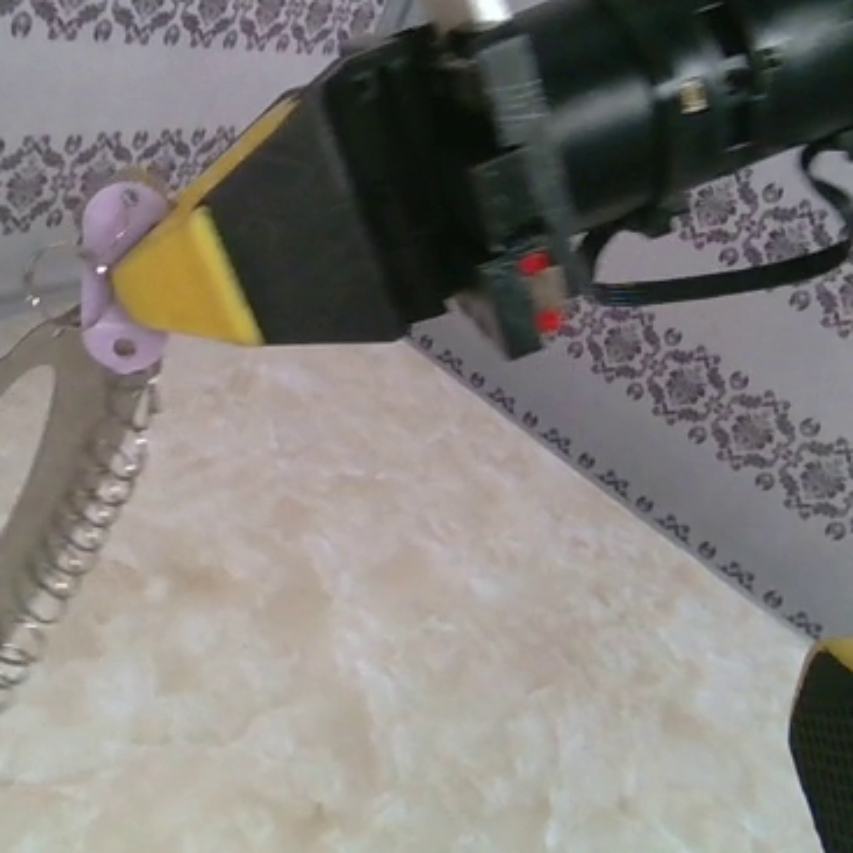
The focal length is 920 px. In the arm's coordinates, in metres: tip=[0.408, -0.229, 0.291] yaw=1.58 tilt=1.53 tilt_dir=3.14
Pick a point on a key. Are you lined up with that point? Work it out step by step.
Key: pixel (124, 212)
Going straight down, the gripper lands: below the picture
Error right in the picture ≈ -0.049 m
Error up in the picture ≈ 0.144 m
Picture right, in the arm's axes = (cos(yaw), sin(yaw)) = (cos(1.58), sin(1.58)) = (-0.009, 1.000)
Picture up, in the arm's axes = (-sin(yaw), cos(yaw)) = (-1.000, -0.009)
Move = error right × picture right + error up × picture up = -0.049 × (-0.009, 1.000) + 0.144 × (-1.000, -0.009) = (-0.144, -0.050) m
New position = tip + move = (0.408, -0.229) + (-0.144, -0.050) = (0.264, -0.279) m
Length of the move = √((-0.144)² + (-0.050)²) = 0.152 m
Lined up (within 0.02 m)? 0.152 ≥ 0.02, so no
